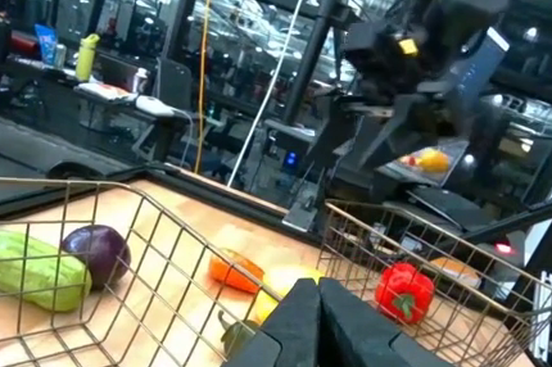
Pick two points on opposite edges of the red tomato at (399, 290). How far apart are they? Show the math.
True size ≈ 7.2 cm
Opposite edges: (381, 281), (429, 305)
Size in the image = √((429 - 381)² + (305 - 281)²) = 54 px
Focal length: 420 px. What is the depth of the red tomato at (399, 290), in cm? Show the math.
Distance = focal length · true size / size in the image = 420 · 7.2 / 54 = 56.0 cm
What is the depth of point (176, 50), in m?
3.291
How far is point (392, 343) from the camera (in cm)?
7.2
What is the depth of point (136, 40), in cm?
333.8
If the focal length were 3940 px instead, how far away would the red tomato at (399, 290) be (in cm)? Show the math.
Distance = focal length · true size / size in the image = 3940 · 7.2 / 54 = 525.3 cm
